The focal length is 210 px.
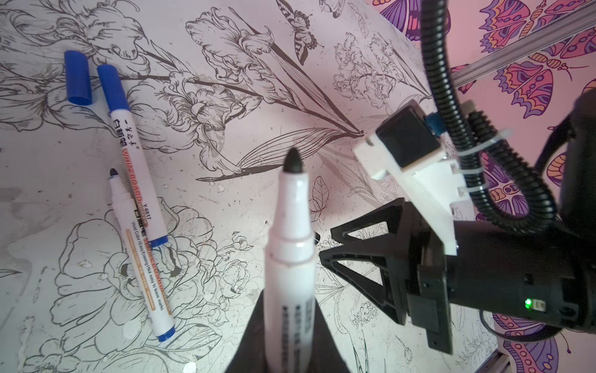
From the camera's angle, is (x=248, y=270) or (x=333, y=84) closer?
(x=248, y=270)

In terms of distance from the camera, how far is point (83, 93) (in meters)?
0.152

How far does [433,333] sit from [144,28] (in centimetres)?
32.3

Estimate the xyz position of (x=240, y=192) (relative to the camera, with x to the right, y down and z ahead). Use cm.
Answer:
(-4.7, 1.0, 21.8)

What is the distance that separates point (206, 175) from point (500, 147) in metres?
0.214

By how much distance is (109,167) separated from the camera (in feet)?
0.535

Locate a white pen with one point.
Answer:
[290,246]

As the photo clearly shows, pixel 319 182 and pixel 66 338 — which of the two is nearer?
pixel 66 338

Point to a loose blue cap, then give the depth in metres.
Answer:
(77, 79), 0.151 metres

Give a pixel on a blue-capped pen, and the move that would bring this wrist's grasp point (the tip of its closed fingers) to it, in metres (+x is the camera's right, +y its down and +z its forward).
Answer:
[129, 151], offset (-0.120, -0.073, 0.067)

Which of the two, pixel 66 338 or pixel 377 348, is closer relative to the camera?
pixel 66 338

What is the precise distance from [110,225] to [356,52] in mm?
424

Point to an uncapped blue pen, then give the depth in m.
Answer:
(142, 258), 0.155 m

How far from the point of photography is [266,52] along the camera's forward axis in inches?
10.47

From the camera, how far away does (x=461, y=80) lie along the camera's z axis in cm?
64.9

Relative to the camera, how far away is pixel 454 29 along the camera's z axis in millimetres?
509

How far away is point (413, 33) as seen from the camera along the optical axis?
0.514 m

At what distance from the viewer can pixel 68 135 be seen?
0.503ft

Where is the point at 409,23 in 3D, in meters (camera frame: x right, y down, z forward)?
(0.290, -0.348, 0.491)

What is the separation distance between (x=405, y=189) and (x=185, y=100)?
8.02 inches

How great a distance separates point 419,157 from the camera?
133mm
